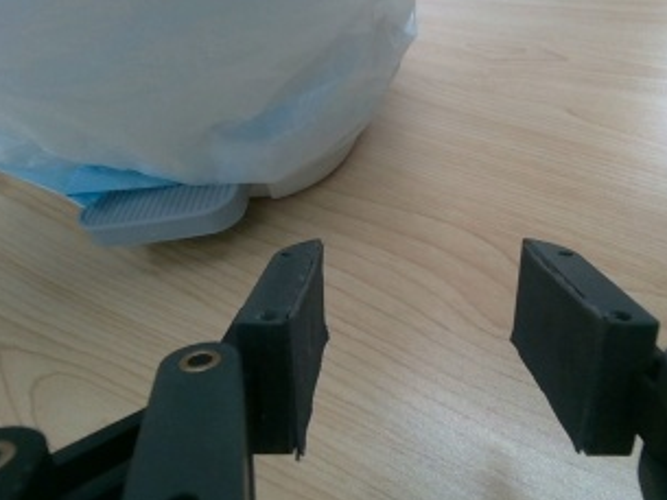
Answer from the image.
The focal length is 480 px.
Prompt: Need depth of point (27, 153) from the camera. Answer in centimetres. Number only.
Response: 18.4

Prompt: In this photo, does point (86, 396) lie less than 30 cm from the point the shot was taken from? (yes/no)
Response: yes

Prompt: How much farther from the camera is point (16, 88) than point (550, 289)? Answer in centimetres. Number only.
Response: 6.3

